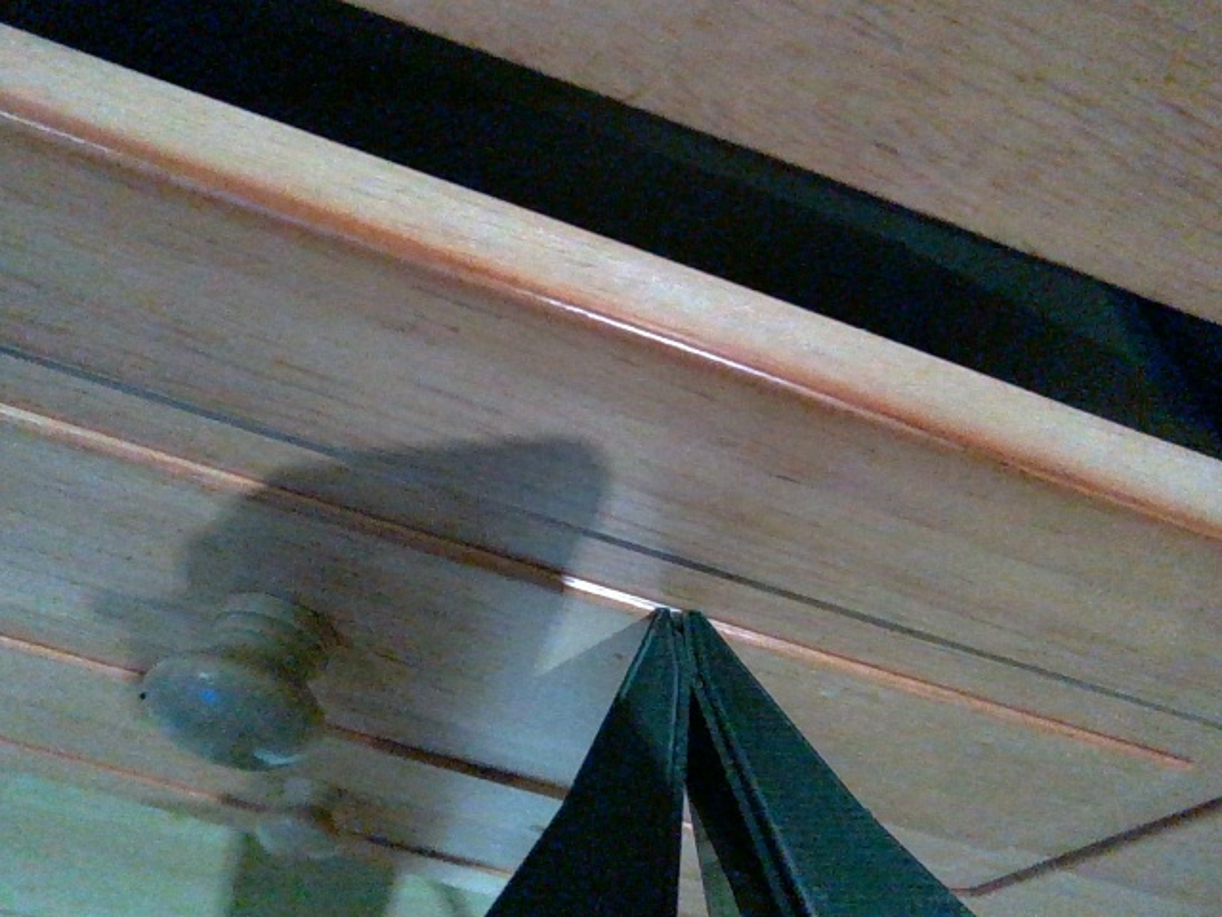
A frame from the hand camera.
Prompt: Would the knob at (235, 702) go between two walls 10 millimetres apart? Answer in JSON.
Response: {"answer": false}

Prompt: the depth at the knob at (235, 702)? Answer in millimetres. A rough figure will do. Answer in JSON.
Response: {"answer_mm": 93}

